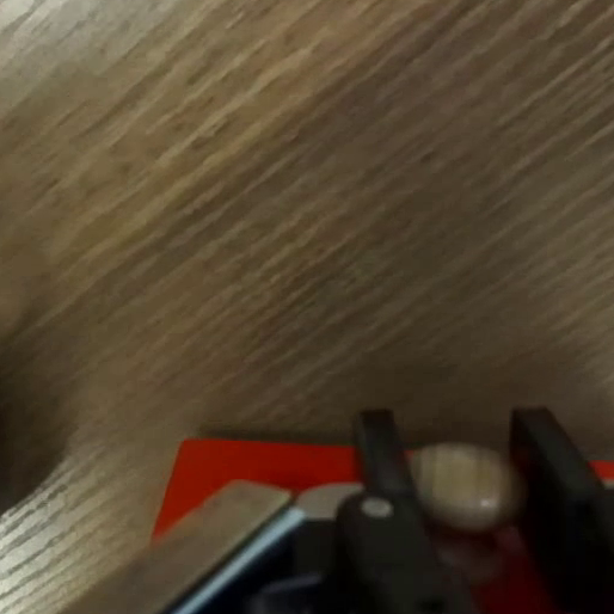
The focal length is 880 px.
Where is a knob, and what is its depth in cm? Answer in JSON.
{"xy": [472, 492], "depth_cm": 16.4}
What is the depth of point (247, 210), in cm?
19.5
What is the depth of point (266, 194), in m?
0.194
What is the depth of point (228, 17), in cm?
17.9
